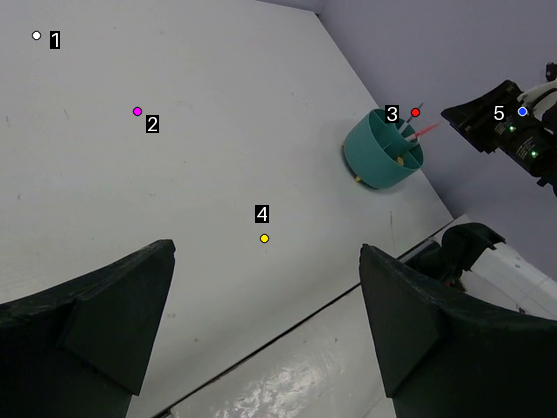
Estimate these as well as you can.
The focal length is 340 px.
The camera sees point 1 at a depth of 47.2 centimeters.
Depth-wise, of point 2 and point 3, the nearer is point 2.
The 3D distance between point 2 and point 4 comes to 26.4 centimeters.
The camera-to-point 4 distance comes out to 51.2 centimeters.
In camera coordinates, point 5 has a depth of 51.7 centimeters.
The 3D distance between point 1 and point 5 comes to 72.0 centimeters.
